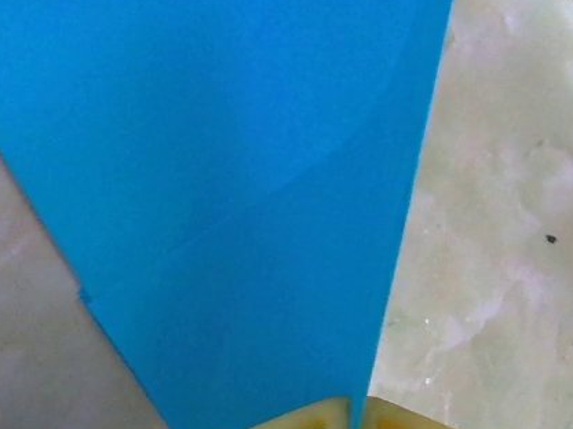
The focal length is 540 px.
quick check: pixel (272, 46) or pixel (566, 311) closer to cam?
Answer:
pixel (272, 46)
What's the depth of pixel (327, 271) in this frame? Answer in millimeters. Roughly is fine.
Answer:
about 91 mm
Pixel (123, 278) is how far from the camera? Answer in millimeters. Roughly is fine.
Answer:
about 90 mm
